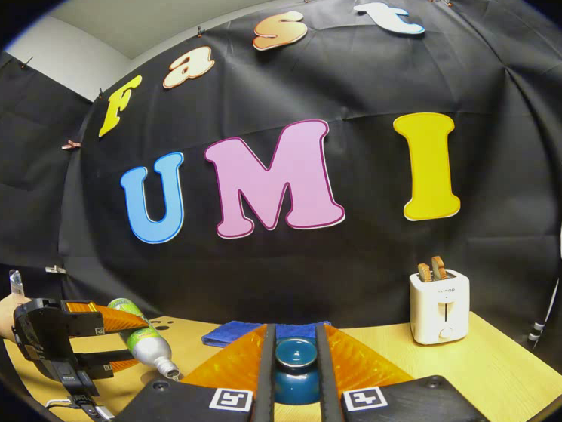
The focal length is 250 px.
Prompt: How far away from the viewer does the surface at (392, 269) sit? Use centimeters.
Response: 57 cm.

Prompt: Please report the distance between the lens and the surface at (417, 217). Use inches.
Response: 21 in.

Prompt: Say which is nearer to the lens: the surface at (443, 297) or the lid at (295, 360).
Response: The lid at (295, 360).

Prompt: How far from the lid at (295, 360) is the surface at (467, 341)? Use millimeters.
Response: 501 mm.

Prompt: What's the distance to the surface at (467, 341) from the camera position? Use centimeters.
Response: 32 cm.

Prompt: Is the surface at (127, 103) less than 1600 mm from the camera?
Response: Yes.

